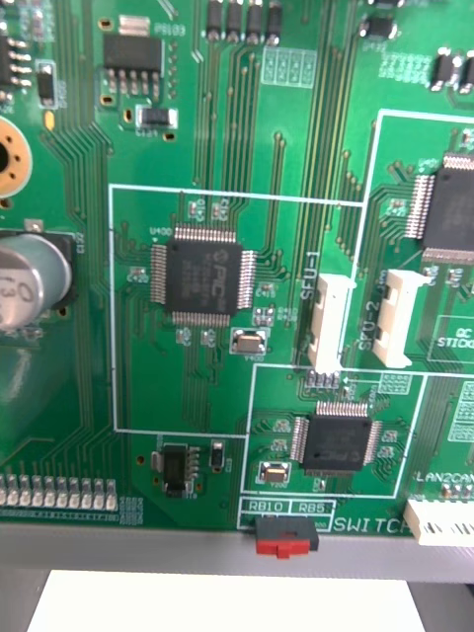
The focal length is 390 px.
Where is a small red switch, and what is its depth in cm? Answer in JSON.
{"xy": [287, 538], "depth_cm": 6.2}
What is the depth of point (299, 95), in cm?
4.6
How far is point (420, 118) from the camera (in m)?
0.047
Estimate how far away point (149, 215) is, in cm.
5.0
